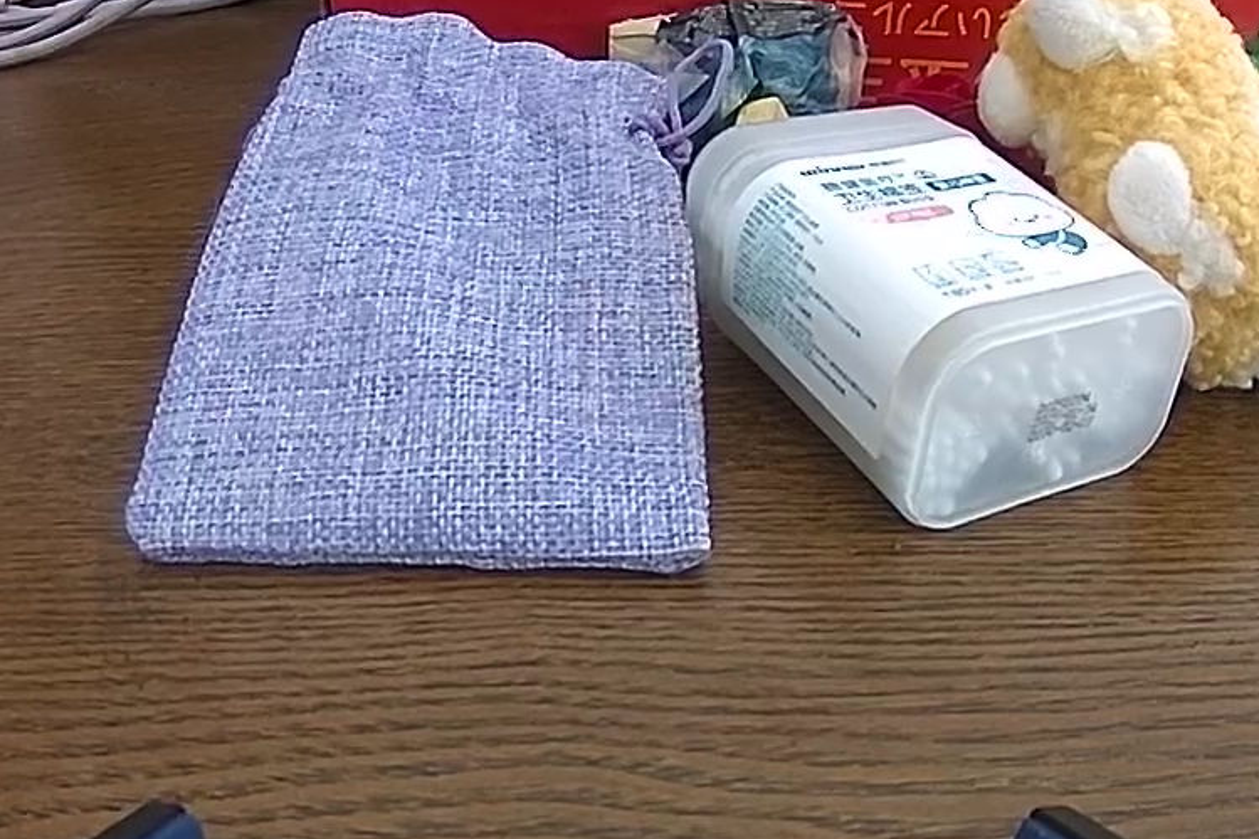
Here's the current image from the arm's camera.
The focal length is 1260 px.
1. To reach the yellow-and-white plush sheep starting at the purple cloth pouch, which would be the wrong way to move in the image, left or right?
Left
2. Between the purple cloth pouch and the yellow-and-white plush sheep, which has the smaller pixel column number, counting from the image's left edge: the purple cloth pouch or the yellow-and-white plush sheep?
The purple cloth pouch
